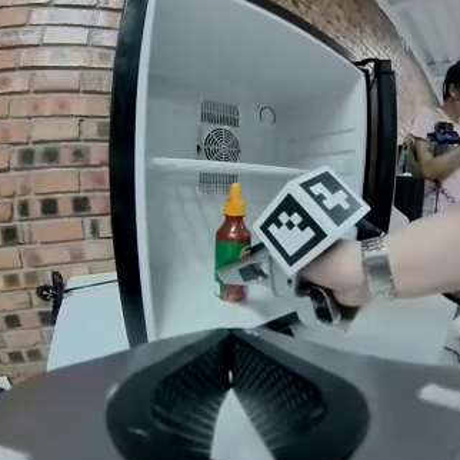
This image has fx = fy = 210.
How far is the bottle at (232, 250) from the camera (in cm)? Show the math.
Real span ≈ 17.7 cm
Opposite edges: (228, 300), (238, 183)
Span in the image = √((238 - 228)² + (300 - 183)²) = 117 px
Depth = focal length × real span / span in the image = 210 × 17.7 / 117 = 31.8 cm
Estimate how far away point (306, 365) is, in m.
0.068
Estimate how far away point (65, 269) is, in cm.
47.1
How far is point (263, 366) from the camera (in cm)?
7.9
